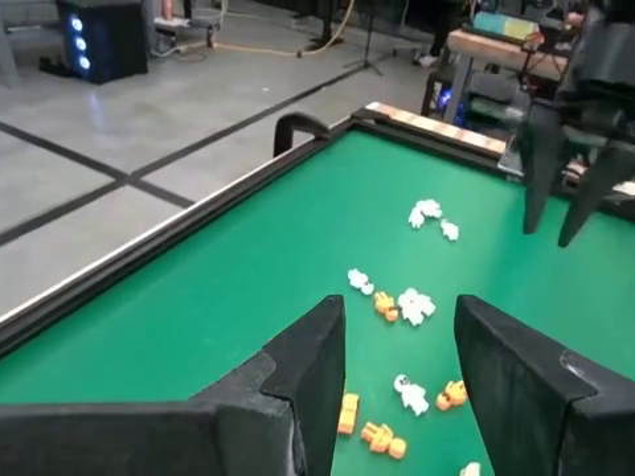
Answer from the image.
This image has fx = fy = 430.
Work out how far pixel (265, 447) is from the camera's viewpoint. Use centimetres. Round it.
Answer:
Approximately 5 cm.
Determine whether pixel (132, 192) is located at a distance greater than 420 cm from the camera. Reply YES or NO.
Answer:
NO.
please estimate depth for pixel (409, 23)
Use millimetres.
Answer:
Approximately 4242 mm.
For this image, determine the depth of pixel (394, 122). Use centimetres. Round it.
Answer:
Approximately 85 cm.
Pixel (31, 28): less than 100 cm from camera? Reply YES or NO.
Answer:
NO.
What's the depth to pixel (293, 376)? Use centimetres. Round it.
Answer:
Approximately 7 cm.
